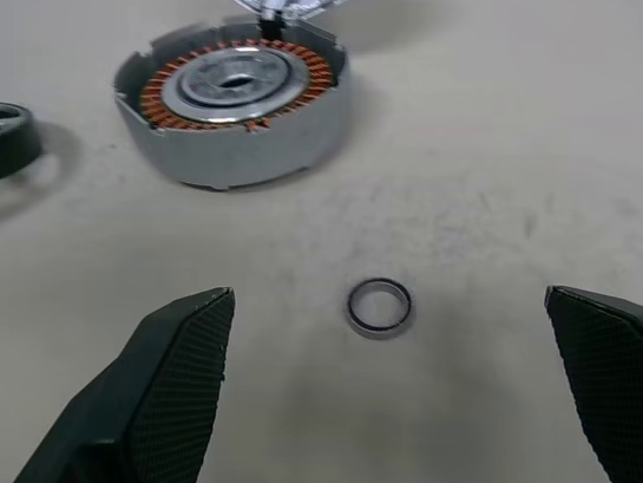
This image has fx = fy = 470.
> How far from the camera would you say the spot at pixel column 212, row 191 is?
about 18.1 centimeters
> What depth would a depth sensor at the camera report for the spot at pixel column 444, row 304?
about 13.9 centimeters
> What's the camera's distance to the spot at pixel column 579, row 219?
about 15.6 centimeters
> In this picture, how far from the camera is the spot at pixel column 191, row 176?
about 17.4 centimeters
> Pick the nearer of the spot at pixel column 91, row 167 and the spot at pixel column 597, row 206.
the spot at pixel column 597, row 206
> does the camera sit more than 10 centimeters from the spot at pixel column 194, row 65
yes
